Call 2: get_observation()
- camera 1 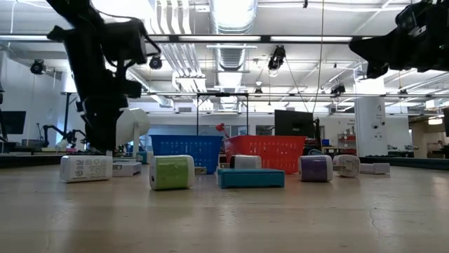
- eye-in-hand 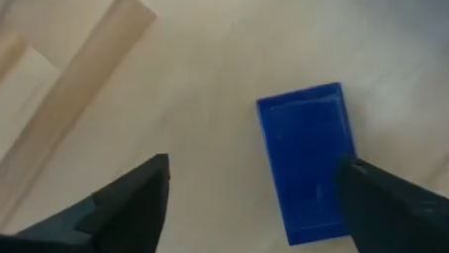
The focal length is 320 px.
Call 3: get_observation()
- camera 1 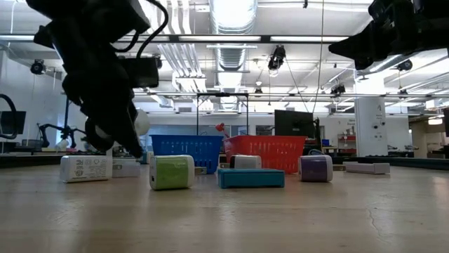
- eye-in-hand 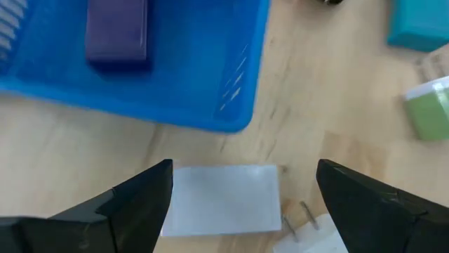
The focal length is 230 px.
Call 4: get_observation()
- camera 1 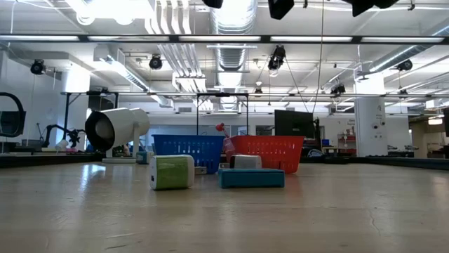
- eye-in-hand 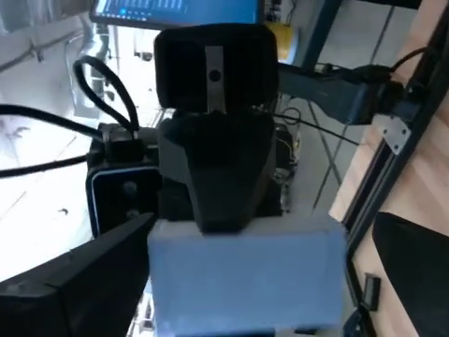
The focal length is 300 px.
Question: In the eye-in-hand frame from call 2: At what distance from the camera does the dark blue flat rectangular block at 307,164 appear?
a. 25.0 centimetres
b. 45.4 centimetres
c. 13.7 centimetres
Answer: c

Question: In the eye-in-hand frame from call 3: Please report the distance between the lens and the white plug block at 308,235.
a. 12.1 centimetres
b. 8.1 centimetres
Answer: a

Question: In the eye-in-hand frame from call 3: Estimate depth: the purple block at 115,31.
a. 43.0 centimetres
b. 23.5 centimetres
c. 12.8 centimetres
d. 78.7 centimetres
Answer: c

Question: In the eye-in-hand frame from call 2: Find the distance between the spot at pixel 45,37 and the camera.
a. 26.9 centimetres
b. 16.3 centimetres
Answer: b

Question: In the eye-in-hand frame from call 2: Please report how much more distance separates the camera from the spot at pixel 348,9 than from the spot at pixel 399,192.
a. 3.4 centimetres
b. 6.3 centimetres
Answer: b

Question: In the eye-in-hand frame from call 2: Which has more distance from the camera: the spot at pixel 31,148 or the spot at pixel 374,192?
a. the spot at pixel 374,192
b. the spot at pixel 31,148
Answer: b

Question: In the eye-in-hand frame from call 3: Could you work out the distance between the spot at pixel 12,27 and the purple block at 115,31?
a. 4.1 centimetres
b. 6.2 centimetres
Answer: b

